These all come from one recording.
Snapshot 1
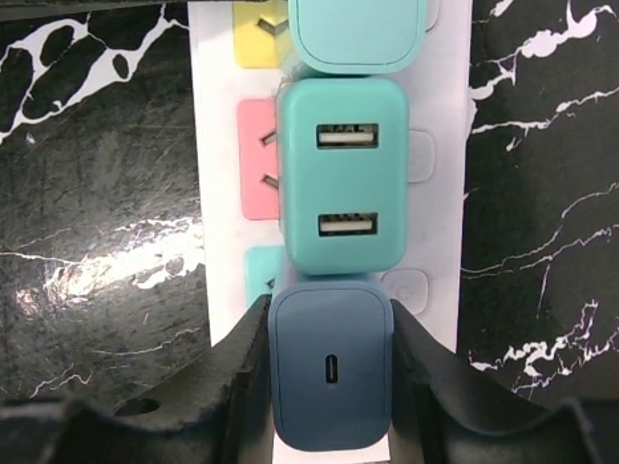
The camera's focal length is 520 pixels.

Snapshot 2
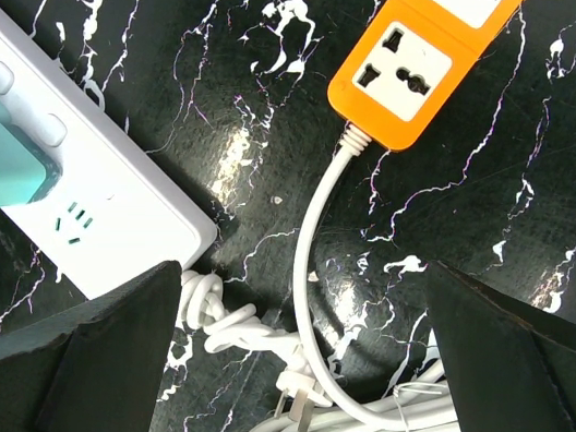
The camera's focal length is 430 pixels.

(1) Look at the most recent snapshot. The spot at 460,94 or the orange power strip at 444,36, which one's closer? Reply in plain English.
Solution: I'd say the orange power strip at 444,36.
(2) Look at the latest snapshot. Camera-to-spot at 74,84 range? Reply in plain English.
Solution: Looks like 25.2 centimeters.
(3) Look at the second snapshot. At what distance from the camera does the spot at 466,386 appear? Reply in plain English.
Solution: Somewhere near 11.0 centimeters.
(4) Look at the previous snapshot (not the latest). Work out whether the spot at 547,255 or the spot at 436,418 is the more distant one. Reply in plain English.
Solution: The spot at 547,255, by depth.
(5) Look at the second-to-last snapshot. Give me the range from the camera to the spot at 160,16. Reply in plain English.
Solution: The spot at 160,16 sits about 16.6 centimeters away.
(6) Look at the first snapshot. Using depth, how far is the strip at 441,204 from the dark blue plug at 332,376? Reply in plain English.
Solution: Somewhere around 6.4 centimeters.
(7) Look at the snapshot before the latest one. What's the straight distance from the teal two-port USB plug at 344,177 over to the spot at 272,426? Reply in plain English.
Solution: About 6.5 centimeters.
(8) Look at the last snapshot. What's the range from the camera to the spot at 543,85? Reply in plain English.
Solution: 20.7 centimeters or so.
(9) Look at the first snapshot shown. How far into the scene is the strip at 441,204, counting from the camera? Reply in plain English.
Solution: 15.6 centimeters from the camera.
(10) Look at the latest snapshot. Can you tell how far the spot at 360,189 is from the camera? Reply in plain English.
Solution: Close to 23.5 centimeters.
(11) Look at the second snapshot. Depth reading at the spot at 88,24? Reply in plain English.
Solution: The depth is 25.6 centimeters.
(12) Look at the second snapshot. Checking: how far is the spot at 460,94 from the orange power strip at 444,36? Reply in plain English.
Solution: About 4.1 centimeters, straight-line.
